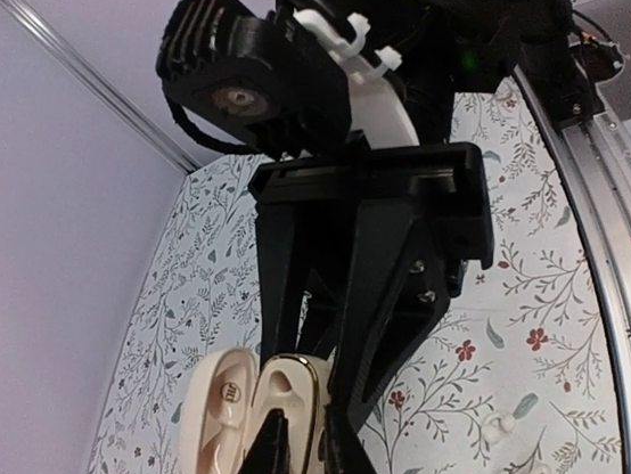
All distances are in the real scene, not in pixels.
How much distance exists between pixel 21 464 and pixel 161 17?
0.82 metres

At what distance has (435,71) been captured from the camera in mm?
197

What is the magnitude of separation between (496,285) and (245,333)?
0.30 meters

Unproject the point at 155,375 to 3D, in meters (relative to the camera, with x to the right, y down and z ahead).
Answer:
(-0.240, 0.211, 0.529)

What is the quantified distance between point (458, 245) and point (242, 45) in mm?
110

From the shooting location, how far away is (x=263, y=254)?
14.5 cm

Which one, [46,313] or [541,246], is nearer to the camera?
[541,246]

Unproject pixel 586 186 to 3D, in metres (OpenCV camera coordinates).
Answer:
(0.264, -0.047, 0.315)

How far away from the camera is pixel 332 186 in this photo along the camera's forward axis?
0.14 meters

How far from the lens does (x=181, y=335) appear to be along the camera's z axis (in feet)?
1.79

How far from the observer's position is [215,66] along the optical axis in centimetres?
8.2

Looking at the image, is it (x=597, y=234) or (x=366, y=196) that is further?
(x=597, y=234)

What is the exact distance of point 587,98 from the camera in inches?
13.60

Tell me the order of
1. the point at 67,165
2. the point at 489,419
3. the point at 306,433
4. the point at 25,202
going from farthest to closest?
the point at 67,165, the point at 25,202, the point at 489,419, the point at 306,433

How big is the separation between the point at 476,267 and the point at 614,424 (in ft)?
0.63

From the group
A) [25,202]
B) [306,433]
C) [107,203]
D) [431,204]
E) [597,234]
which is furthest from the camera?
[107,203]

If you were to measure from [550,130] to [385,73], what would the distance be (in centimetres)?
35.3

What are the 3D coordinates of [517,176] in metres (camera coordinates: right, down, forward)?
(0.214, -0.063, 0.371)

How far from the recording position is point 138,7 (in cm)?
59.1

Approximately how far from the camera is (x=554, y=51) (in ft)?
1.13

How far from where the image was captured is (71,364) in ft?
1.84

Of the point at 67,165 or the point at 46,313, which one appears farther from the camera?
the point at 67,165

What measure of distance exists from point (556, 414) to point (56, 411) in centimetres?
69.3
